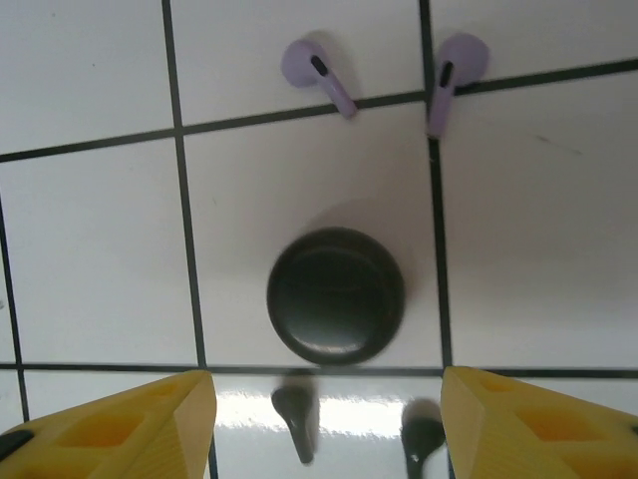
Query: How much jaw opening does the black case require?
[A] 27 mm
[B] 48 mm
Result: [B]
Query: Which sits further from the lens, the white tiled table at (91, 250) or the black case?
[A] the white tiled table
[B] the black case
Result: [A]
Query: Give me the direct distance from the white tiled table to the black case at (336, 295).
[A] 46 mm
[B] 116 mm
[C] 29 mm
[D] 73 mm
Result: [B]
